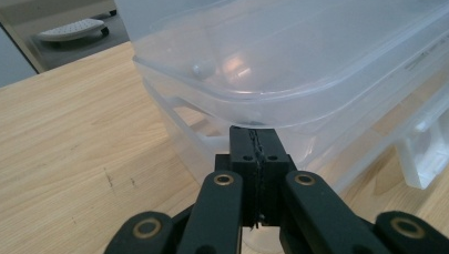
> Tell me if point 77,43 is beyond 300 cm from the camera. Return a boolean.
False
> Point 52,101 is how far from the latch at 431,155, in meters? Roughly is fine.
Around 0.46 m
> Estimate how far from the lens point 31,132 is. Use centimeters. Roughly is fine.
Around 32 cm
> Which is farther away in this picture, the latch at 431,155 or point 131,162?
Point 131,162
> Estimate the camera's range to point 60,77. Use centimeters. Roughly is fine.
Around 40 cm
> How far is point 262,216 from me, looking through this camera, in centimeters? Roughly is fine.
Around 8 cm
